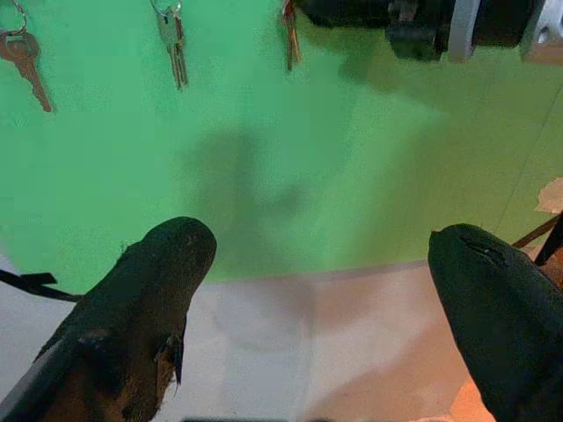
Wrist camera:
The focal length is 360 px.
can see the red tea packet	no
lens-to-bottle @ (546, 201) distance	no bottle visible
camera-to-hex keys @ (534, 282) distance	not visible
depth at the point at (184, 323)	0.08 m
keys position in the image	(289, 40)
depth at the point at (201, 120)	0.28 m
